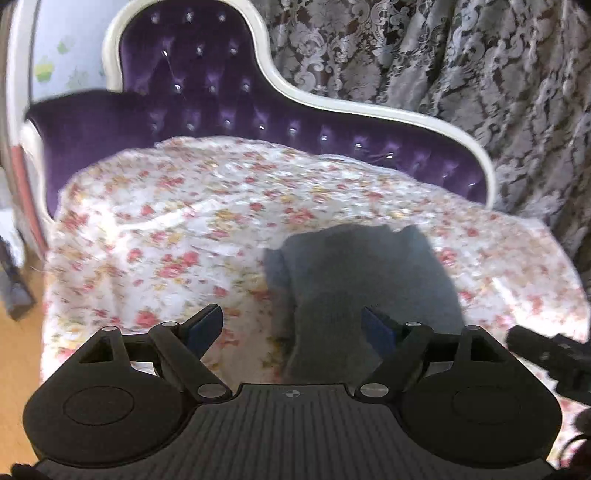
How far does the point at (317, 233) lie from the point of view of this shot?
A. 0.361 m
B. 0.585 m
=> A
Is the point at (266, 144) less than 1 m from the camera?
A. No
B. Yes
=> B
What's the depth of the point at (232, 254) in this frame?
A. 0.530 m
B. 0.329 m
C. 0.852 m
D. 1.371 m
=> B
